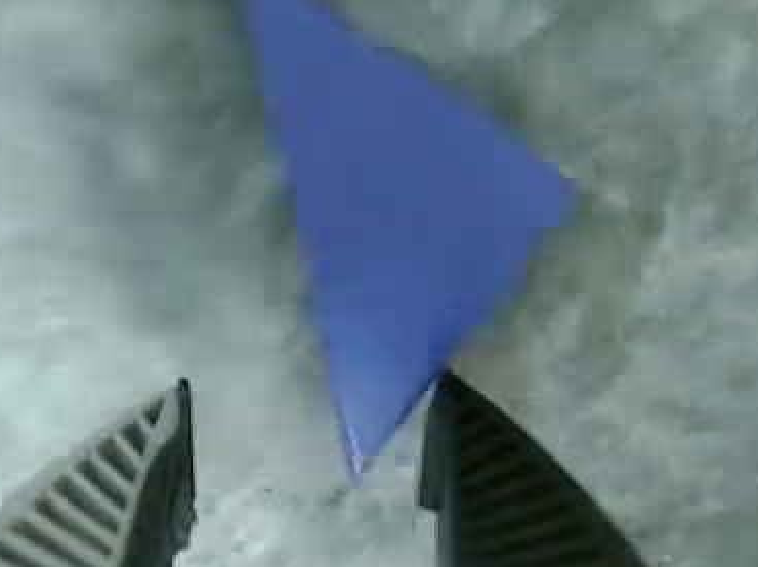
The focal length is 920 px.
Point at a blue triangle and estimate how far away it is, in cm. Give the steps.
Location: (423, 201)
Opposite edges: (295, 220), (544, 162)
Size in pixels = √((544 - 295)² + (220 - 162)²) = 256 px
True size ≈ 3.3 cm
Distance from the camera = focal length × true size / size in pixels = 920 × 3.3 / 256 = 11.9 cm
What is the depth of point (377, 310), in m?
0.12
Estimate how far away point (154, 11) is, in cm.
11.0
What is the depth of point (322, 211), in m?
0.12
